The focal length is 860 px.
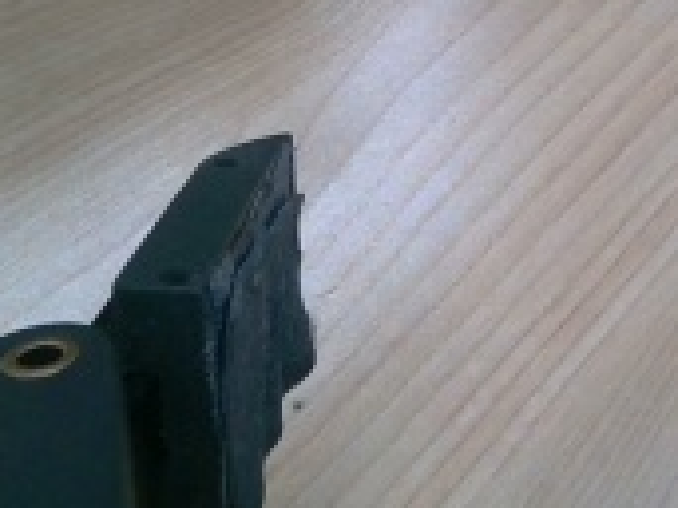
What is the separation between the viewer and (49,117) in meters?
0.166

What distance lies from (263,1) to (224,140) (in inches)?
1.34

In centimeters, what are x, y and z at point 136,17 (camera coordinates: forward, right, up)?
(17.5, -4.0, 4.8)

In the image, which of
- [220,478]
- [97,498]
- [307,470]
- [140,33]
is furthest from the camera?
[140,33]

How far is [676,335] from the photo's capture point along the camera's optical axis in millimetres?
173

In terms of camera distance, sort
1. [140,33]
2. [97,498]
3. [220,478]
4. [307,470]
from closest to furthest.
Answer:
[97,498]
[220,478]
[307,470]
[140,33]

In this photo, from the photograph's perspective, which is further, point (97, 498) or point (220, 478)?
point (220, 478)

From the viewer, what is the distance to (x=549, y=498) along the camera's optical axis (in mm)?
159

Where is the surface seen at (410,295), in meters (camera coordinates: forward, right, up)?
(0.166, 0.014, -0.008)

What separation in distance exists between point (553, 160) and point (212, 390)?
0.405 ft

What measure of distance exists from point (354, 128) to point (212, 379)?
0.106m

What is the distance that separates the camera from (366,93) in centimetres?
17.9

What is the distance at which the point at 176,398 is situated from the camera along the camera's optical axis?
77 mm

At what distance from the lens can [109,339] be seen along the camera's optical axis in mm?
75

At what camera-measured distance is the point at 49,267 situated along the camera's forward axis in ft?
0.514

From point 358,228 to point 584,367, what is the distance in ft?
0.171

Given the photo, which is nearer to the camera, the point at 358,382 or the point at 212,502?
the point at 212,502

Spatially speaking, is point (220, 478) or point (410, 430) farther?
point (410, 430)

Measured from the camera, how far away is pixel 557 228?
17.7 cm

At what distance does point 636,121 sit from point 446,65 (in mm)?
46

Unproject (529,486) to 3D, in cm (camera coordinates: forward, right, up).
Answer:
(15.9, 3.5, -4.2)

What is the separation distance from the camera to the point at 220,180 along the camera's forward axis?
0.094 metres
